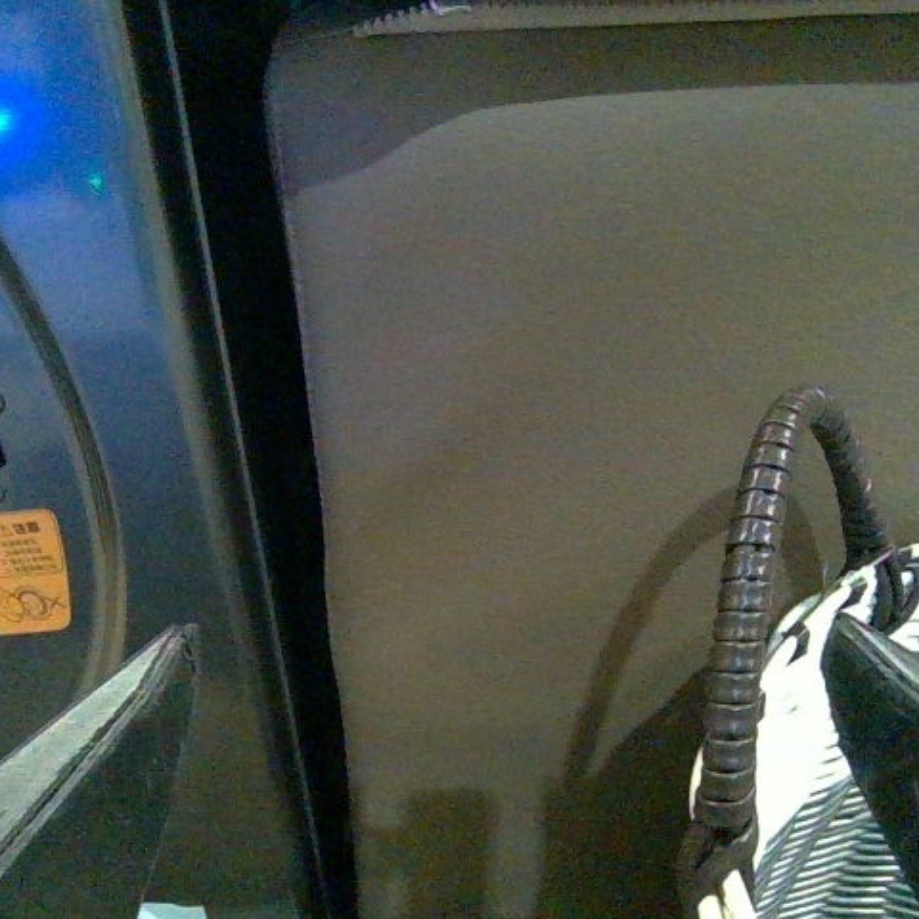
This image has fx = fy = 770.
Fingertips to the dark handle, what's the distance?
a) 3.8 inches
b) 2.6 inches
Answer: a) 3.8 inches
